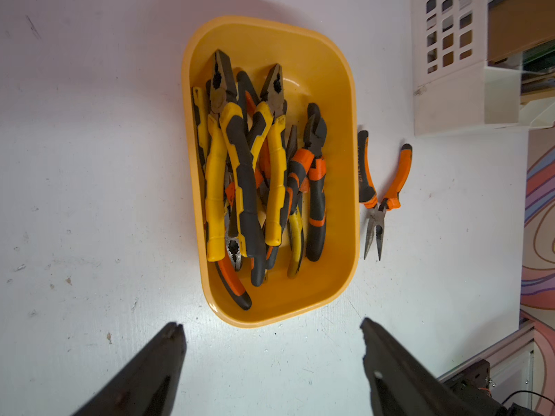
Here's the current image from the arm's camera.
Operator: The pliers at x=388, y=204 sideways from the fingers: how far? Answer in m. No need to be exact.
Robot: Estimate: 0.17 m to the right.
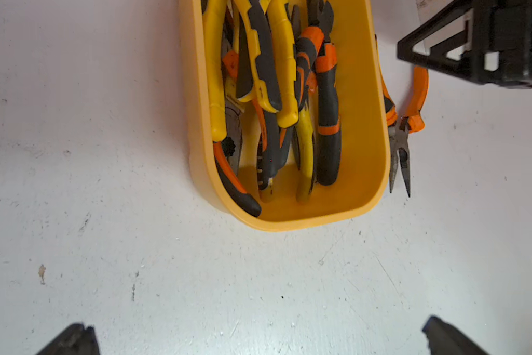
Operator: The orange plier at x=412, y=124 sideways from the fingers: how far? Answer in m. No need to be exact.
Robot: Estimate: 0.17 m to the right.
